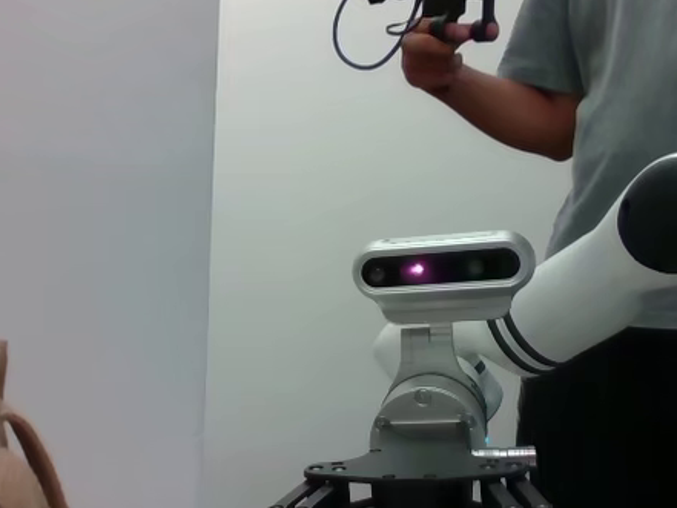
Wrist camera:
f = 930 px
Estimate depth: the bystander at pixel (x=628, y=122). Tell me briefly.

Roughly 0.92 m from the viewpoint.

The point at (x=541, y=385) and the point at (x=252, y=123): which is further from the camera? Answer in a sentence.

The more distant is the point at (x=252, y=123).

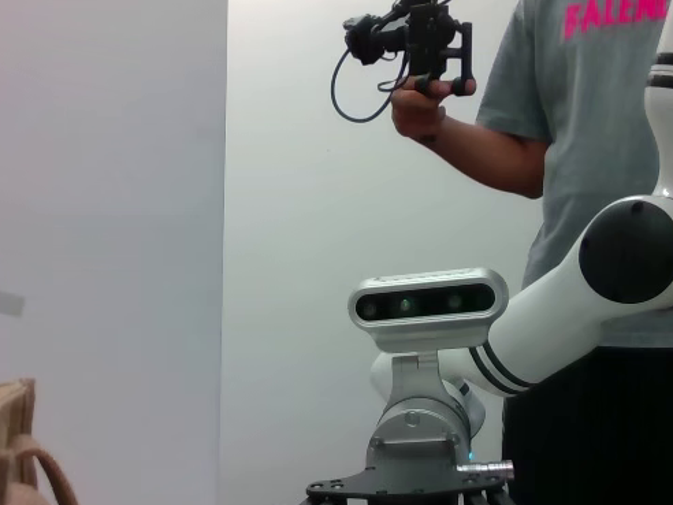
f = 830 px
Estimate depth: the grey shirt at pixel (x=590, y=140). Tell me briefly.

Roughly 0.94 m from the viewpoint.

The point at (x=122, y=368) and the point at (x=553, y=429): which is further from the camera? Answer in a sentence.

The more distant is the point at (x=553, y=429).

